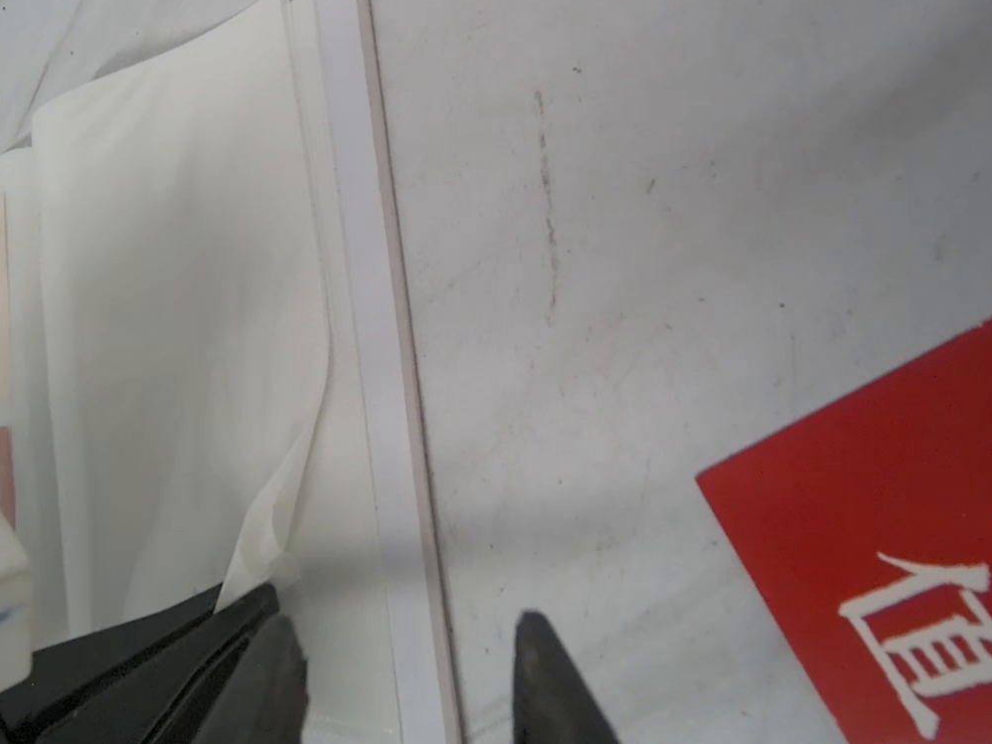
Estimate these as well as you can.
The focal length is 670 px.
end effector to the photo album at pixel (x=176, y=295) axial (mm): 179
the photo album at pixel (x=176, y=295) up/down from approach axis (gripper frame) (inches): down 1.7
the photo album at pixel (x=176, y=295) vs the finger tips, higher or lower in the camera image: higher
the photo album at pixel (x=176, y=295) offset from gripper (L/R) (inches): left 3.7
